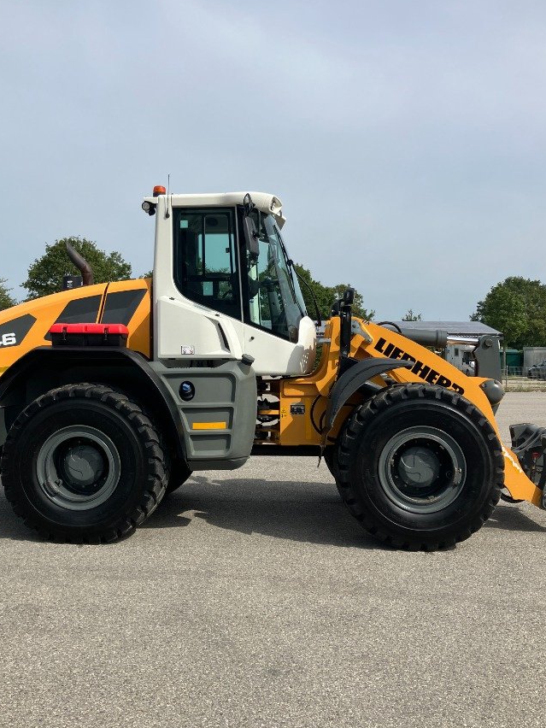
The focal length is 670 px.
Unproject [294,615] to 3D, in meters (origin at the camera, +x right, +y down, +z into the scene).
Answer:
(0.11, 1.36, 3.62)

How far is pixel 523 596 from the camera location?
13.1 feet

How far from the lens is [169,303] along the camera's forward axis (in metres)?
5.32

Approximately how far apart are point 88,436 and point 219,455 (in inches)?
40.2

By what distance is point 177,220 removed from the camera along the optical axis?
5.43 metres

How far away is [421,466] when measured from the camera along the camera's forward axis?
16.8ft

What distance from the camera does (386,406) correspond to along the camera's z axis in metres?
5.06

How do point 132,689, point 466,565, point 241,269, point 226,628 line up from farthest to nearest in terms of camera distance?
point 241,269
point 466,565
point 226,628
point 132,689

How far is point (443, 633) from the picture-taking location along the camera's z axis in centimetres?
342

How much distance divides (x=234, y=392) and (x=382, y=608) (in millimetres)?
2085

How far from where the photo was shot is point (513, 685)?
2905 millimetres

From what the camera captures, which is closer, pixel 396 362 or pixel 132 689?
pixel 132 689

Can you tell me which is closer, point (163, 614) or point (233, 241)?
point (163, 614)

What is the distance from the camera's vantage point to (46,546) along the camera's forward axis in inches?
195

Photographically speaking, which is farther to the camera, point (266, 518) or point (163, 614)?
point (266, 518)

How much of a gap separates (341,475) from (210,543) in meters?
1.11

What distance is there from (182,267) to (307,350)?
129cm

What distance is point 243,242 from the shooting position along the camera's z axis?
5.43 meters

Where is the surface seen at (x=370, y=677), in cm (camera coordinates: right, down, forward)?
(42, 137, 295)

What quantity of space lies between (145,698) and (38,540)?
108 inches

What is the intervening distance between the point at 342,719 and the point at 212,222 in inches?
153

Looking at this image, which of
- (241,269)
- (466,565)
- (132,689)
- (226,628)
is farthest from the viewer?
(241,269)

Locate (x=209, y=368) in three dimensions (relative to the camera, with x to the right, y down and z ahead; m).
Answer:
(-0.50, 0.04, 5.27)
